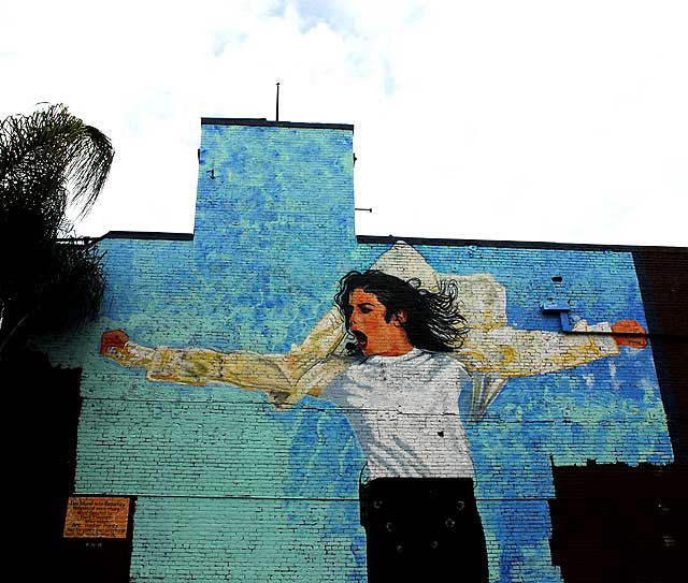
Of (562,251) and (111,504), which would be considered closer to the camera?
(111,504)

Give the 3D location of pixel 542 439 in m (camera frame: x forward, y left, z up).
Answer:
(12.08, -3.46, -2.59)

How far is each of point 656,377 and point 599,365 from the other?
1066 millimetres

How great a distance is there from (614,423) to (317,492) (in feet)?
17.7

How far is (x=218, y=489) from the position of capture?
1130 cm

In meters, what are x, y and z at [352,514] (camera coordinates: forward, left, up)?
(11.34, -0.13, -3.66)

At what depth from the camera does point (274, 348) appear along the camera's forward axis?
483 inches

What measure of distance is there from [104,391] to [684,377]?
10403 millimetres

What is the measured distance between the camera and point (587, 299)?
13.2 meters

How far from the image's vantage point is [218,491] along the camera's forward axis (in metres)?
11.3

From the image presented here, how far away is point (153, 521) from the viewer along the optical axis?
11070 millimetres

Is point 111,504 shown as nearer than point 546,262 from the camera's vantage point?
Yes

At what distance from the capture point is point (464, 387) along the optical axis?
1236 cm

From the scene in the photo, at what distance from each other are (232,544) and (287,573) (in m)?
0.98

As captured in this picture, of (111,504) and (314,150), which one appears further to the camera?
(314,150)

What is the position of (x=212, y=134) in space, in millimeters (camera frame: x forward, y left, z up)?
(13750, 2614, 3115)

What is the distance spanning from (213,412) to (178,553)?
2.27 meters

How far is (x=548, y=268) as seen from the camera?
526 inches

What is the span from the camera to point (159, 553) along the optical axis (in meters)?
10.9

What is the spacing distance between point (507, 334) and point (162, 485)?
261 inches

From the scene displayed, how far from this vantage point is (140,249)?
42.1 ft
